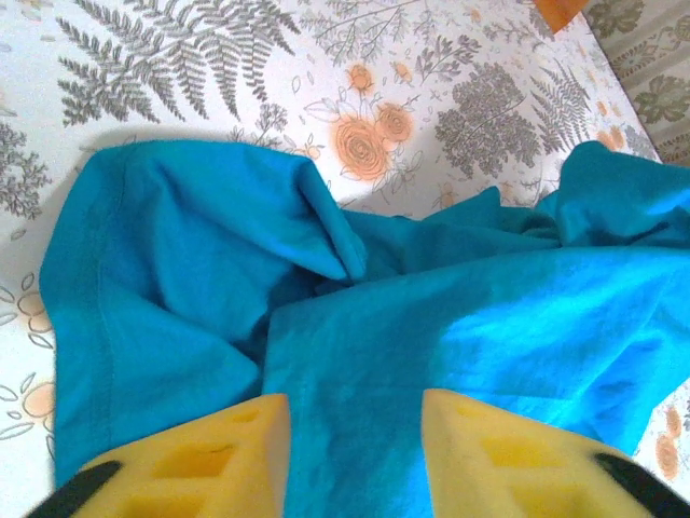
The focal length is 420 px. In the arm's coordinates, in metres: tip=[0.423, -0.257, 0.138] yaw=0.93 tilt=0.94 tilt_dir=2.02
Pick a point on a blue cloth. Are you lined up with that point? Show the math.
Blue cloth: at (209, 281)
Where the gripper would land, going straight down: (216, 413)
Error right in the image ≈ -0.012 m
Error up in the image ≈ 0.057 m
Image right, in the arm's axes = (cos(yaw), sin(yaw)) = (cos(0.93), sin(0.93)) = (0.598, 0.802)
Image up, in the arm's axes = (-sin(yaw), cos(yaw)) = (-0.802, 0.598)
Move = error right × image right + error up × image up = -0.012 × (0.598, 0.802) + 0.057 × (-0.802, 0.598) = (-0.053, 0.024) m
Target = tip + move = (0.423, -0.257) + (-0.053, 0.024) = (0.370, -0.233) m
Distance to move = √((-0.053)² + 0.024²) = 0.058 m
Lined up (within 0.02 m)? 0.058 ≥ 0.02, so no
